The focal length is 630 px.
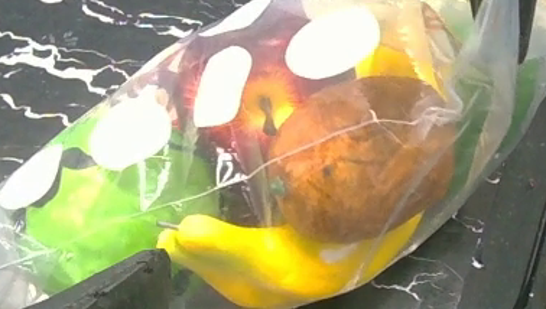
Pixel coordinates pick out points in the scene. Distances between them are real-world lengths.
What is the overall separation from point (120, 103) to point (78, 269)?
2.33 inches

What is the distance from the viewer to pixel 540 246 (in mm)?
358

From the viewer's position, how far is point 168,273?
0.157 metres

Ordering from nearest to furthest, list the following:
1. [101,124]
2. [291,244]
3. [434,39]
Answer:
1. [434,39]
2. [291,244]
3. [101,124]

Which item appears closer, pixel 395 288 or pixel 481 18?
pixel 481 18

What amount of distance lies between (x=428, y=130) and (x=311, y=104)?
0.035m

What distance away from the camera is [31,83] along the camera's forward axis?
427mm

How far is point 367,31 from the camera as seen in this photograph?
0.188m

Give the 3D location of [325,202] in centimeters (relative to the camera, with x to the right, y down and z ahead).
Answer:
(1.7, 1.5, 19.0)

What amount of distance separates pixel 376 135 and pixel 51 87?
0.978ft

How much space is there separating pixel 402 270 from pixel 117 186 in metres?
0.189

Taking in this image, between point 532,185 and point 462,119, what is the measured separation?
23.5 cm

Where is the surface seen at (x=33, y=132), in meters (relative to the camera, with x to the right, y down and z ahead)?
(-0.143, -0.013, 0.405)

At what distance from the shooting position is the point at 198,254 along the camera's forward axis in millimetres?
213

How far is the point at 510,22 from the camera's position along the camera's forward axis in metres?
0.157

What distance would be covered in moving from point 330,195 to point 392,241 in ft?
0.124

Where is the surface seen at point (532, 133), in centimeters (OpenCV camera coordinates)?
(17.6, -1.5, 40.6)

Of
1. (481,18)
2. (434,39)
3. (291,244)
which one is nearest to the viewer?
(481,18)

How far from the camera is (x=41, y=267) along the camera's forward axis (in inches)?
8.94

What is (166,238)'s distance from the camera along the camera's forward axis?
212 mm

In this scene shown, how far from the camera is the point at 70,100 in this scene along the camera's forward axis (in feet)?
1.375

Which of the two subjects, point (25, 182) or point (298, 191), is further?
point (25, 182)
